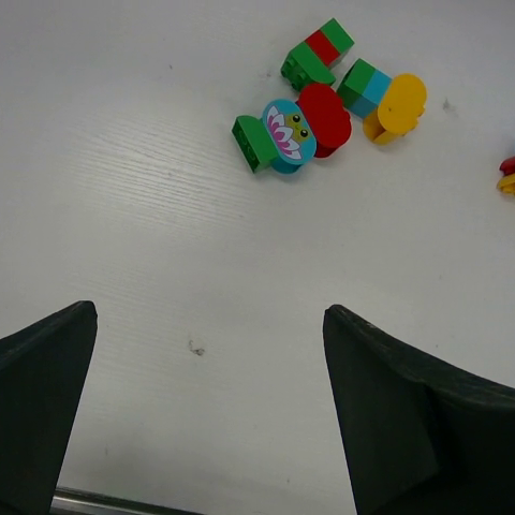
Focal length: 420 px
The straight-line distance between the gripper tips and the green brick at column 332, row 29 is 35.0 centimetres.
